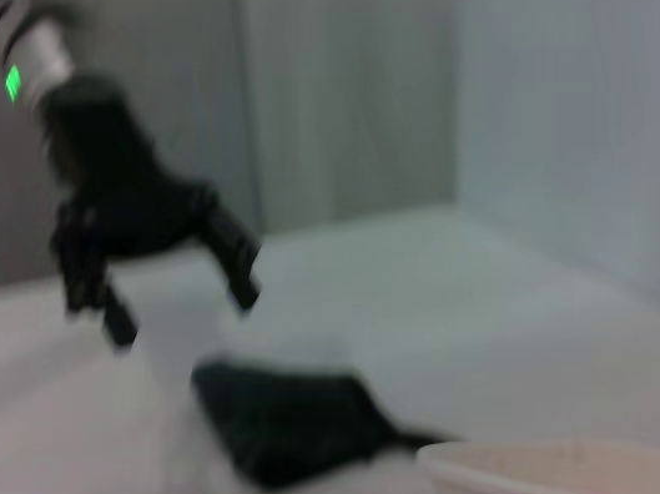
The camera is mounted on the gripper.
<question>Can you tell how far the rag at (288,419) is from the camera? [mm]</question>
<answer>432 mm.</answer>
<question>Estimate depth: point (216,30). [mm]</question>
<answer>1559 mm.</answer>
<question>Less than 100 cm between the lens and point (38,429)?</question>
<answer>Yes.</answer>
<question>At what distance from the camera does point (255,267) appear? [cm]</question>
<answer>72.2 cm.</answer>
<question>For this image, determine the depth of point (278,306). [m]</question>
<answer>0.637 m.</answer>
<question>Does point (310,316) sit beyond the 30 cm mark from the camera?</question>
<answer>Yes.</answer>
